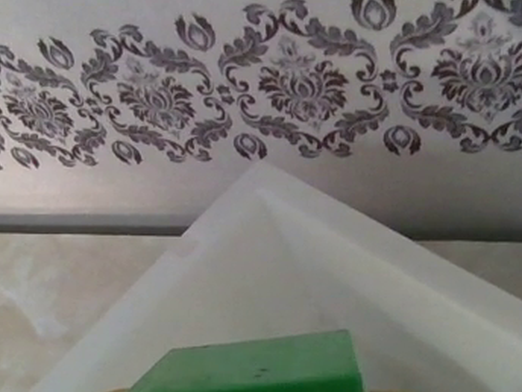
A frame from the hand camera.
which one closer to camera, the spot at (260,194) or the tray at (498,356)?

The tray at (498,356)

Which has the lower depth value, the spot at (433,166) or the spot at (381,14)?

The spot at (381,14)

Give me the depth of the spot at (269,346). [inches]

4.0 inches

Can you estimate how far the spot at (260,194) is from the tray at (498,356)? [inches]

3.0 inches

Which one is closer up, the spot at (65,180) or the spot at (408,61)?

The spot at (408,61)

